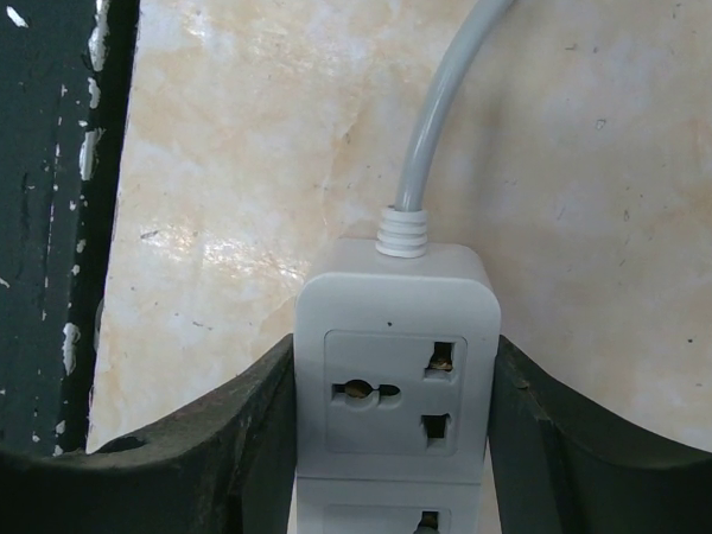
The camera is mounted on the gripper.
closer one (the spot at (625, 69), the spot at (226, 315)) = spot at (625, 69)
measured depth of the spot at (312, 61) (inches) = 5.8
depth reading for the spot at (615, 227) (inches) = 5.8
